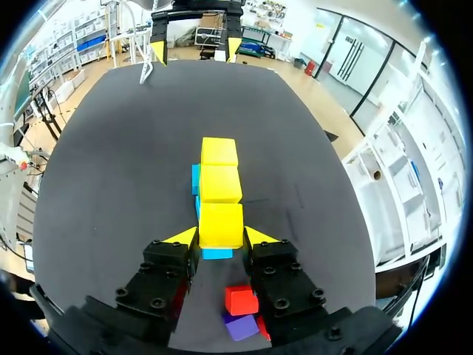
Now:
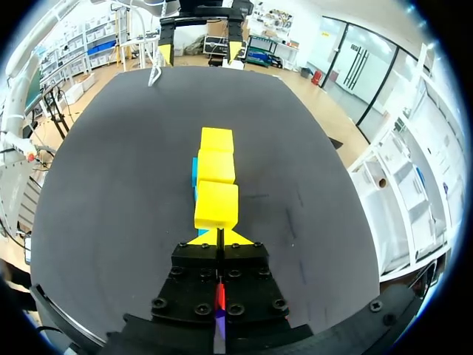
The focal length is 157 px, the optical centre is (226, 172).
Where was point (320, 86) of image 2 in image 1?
[313, 76]
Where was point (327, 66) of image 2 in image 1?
[321, 57]
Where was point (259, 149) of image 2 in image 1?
[257, 150]
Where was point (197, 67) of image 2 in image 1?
[190, 62]
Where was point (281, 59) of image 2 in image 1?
[274, 50]
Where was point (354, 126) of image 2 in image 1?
[348, 117]
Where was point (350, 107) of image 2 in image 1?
[344, 98]
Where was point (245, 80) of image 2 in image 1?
[240, 74]
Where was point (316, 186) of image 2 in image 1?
[315, 186]
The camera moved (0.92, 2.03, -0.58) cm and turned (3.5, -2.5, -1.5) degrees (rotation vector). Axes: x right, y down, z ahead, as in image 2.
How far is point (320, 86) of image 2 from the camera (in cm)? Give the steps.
Match in image 1: (313, 76)
Lens distortion: too large to triangulate
Depth by eye ≈ 336.9 cm
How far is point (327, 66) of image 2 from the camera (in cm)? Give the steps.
Match in image 1: (321, 57)
Lens distortion: too large to triangulate
Depth by eye ≈ 287.4 cm
